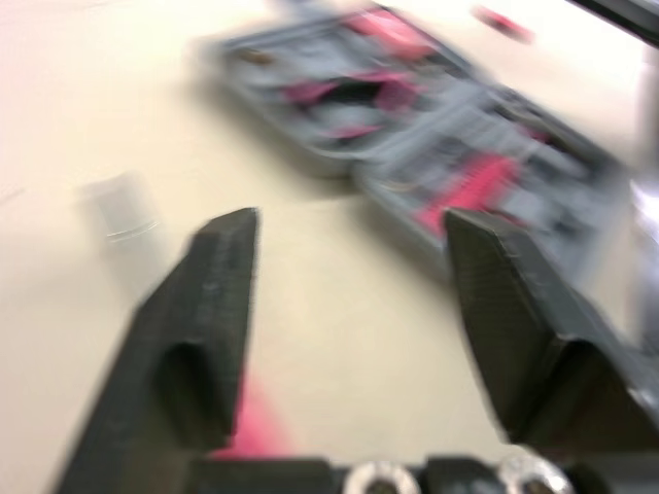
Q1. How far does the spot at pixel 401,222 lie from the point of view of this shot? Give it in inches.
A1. 8.2

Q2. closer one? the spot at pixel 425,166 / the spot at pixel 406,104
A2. spot at pixel 425,166

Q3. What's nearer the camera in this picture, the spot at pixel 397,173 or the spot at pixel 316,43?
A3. spot at pixel 397,173

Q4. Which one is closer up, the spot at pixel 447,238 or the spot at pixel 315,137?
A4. spot at pixel 447,238

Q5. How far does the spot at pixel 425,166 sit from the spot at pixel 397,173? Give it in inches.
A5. 0.9

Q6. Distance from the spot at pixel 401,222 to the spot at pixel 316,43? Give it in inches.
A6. 7.6

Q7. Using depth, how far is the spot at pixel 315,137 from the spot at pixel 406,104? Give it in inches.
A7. 3.7

